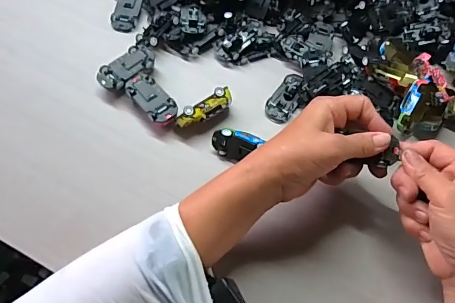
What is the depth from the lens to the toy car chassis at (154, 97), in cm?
41.1
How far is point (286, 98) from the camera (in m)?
0.434
